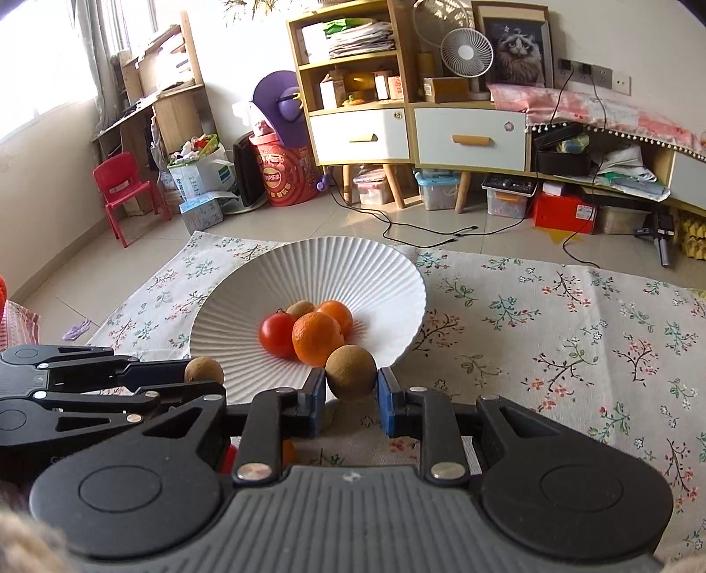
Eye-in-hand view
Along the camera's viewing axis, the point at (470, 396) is 225 millimetres out.
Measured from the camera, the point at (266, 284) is 335 millimetres away.
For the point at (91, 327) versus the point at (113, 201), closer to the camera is the point at (91, 327).
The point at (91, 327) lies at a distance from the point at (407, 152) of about 1325 millimetres.
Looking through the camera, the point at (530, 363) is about 232 millimetres away.
